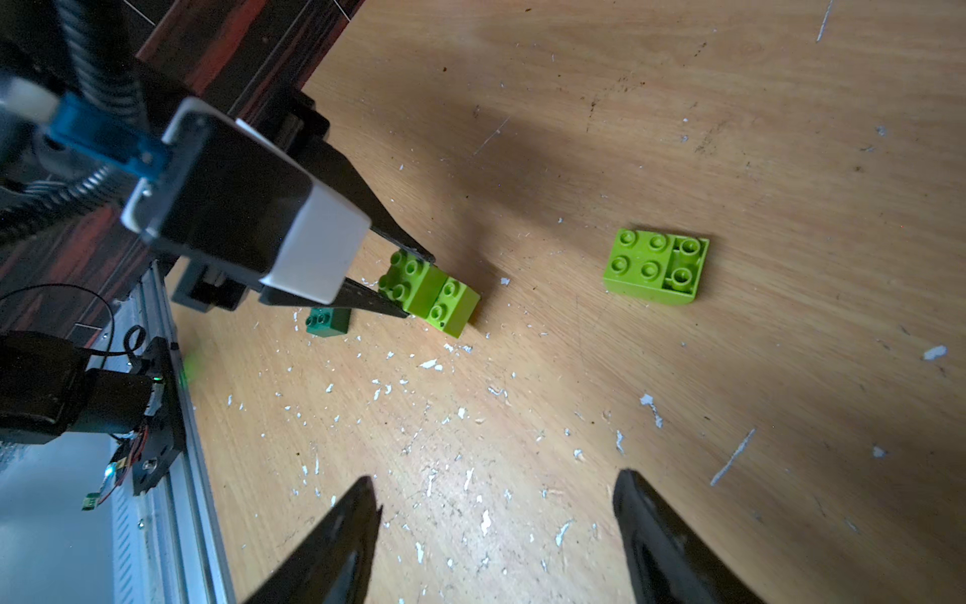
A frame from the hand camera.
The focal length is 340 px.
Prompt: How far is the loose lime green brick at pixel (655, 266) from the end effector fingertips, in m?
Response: 0.141m

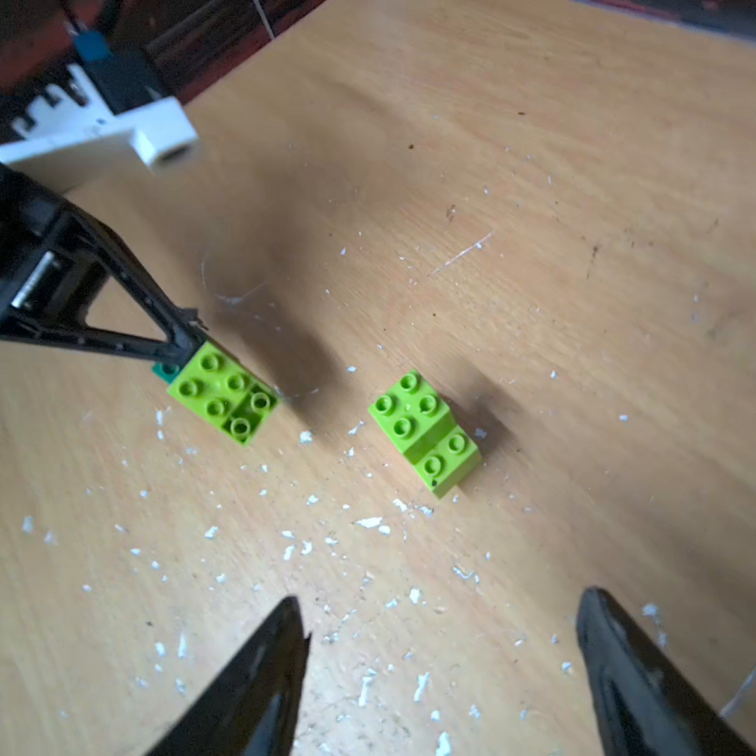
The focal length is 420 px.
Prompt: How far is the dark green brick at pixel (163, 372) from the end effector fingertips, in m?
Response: 0.204m

